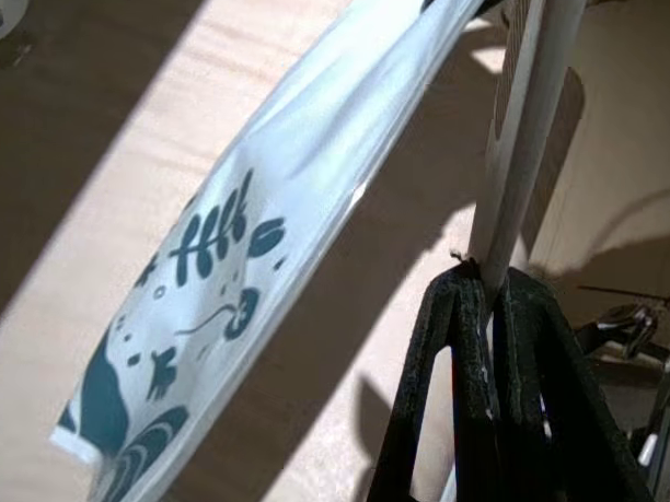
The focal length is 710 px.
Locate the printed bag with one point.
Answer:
[250,269]

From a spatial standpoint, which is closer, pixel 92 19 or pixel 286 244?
pixel 286 244

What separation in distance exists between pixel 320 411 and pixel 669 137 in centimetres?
113.0

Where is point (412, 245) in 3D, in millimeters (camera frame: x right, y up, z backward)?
(38, 2, -344)

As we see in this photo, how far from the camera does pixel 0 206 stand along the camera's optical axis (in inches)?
13.52

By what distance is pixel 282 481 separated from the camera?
0.984ft

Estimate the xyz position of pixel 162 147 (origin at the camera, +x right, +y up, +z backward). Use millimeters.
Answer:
(-81, 49, -358)

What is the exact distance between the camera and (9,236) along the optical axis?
33.8 cm

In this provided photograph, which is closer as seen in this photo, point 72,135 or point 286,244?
point 286,244

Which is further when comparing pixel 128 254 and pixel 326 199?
pixel 128 254

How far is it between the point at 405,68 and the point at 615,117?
117.5 centimetres

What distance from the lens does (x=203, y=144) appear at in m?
0.359

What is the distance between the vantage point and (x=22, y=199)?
1.131 ft

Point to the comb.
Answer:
(540,94)

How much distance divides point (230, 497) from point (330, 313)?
0.298 ft

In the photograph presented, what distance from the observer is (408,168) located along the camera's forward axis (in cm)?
35.9

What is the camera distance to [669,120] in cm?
124.0

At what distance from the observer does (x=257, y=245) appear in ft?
0.557

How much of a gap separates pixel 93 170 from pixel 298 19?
0.131 meters
